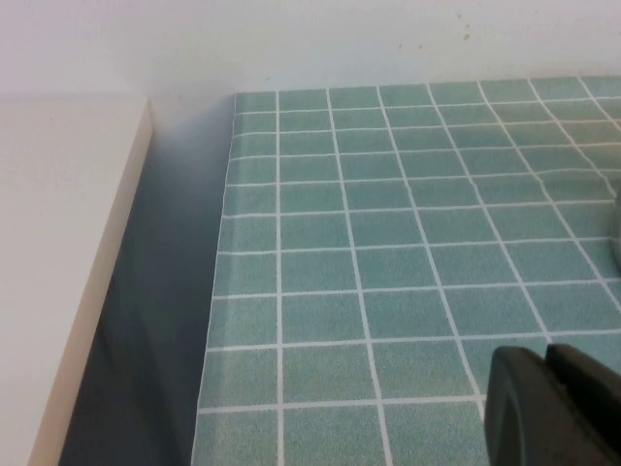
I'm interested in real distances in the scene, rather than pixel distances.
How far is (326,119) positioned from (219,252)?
21.2cm

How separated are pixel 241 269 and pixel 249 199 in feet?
0.276

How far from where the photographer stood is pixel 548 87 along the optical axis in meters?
0.593

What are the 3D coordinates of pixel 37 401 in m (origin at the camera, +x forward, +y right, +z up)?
(0.318, -0.145, -0.087)

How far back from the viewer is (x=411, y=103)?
580mm

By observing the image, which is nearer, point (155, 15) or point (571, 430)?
point (571, 430)

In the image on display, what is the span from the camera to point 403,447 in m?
0.288

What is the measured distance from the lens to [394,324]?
1.150 ft

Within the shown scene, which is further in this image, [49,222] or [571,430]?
[49,222]

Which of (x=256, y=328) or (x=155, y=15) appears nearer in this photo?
(x=256, y=328)

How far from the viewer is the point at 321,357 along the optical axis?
33.2 cm

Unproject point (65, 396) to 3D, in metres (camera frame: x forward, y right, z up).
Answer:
(0.338, -0.138, -0.089)

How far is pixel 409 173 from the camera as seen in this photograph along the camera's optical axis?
1.576ft

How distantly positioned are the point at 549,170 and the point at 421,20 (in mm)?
201

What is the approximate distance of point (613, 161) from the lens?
1.581 ft

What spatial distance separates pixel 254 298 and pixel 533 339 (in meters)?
0.167

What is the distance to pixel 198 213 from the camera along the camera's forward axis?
71.0 cm
